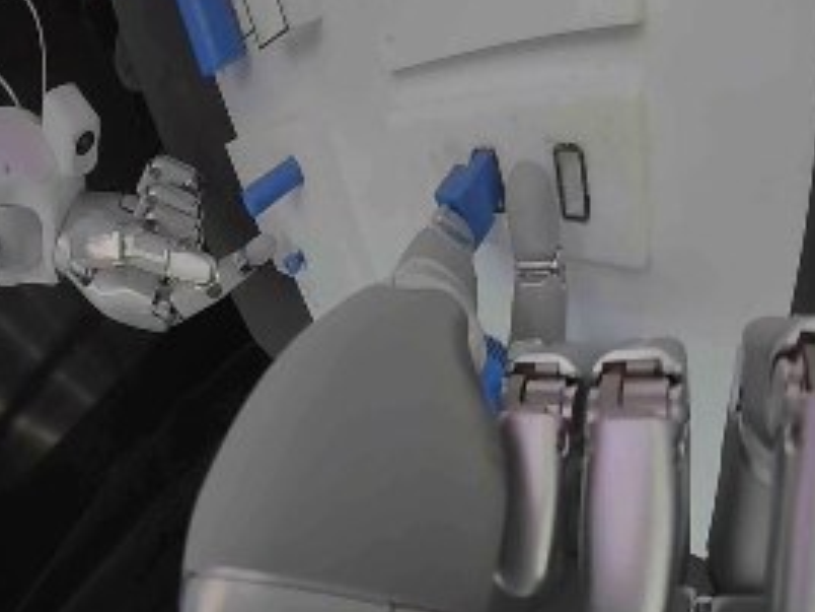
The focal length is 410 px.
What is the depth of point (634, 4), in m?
0.099
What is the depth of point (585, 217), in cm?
14.5
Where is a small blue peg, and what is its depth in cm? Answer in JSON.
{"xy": [469, 190], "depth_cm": 14.3}
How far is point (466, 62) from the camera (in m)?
0.152
